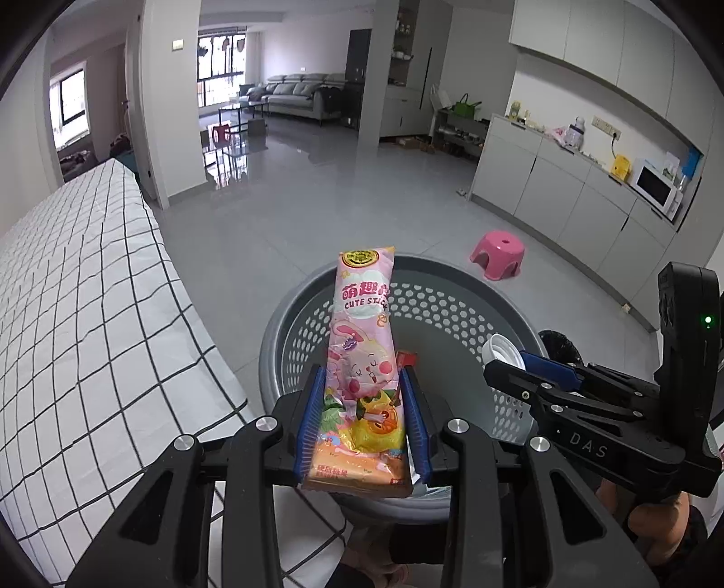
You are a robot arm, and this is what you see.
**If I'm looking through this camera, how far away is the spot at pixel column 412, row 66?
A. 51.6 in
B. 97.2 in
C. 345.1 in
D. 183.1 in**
B

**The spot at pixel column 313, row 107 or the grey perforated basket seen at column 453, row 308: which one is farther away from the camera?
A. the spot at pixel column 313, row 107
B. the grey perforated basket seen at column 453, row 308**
A

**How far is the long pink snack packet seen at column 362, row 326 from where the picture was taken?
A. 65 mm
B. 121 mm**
B

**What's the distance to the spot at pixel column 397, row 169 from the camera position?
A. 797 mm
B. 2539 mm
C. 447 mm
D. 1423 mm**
B

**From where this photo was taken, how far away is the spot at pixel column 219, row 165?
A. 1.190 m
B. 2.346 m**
B

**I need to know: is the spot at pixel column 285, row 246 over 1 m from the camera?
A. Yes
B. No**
A

